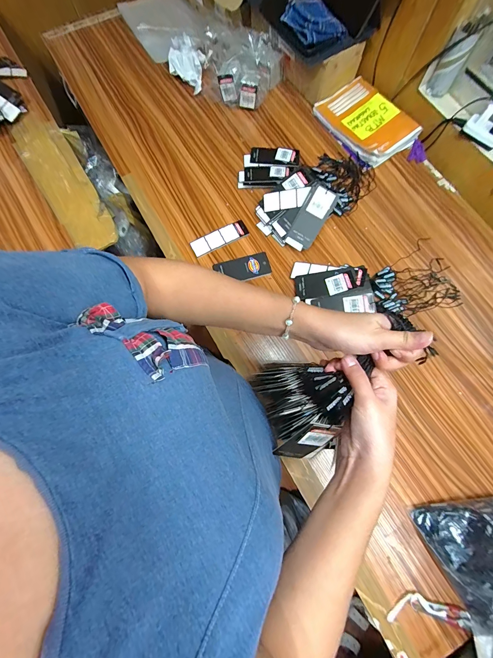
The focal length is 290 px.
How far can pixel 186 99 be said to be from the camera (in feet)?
2.364

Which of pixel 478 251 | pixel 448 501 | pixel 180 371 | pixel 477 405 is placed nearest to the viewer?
pixel 180 371

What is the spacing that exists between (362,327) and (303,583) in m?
0.249

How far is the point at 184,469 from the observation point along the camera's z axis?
19.2 centimetres

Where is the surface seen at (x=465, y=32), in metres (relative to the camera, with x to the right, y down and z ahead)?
(0.389, -0.527, 0.522)

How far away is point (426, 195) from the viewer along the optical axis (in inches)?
25.06

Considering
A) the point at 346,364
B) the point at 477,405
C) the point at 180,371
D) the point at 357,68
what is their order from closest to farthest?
1. the point at 180,371
2. the point at 346,364
3. the point at 477,405
4. the point at 357,68

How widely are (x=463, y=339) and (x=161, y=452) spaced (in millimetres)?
589

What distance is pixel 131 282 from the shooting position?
28.7 centimetres

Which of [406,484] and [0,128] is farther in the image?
[0,128]

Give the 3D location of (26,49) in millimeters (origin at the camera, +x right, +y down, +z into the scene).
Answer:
(-668, -847, 889)

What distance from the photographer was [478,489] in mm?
474

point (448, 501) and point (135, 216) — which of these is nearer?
point (448, 501)

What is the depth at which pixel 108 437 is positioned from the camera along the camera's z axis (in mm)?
171

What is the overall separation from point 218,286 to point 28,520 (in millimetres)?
244

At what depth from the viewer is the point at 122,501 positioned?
15.8 centimetres

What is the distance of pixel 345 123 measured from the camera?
67.2 cm

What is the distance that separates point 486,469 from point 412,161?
631mm

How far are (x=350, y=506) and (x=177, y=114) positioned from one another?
0.865 meters

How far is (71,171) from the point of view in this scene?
2.207 ft

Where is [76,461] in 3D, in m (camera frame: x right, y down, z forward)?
(-0.087, 0.068, 0.150)

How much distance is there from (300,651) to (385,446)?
19.1 centimetres

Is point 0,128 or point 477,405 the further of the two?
point 0,128
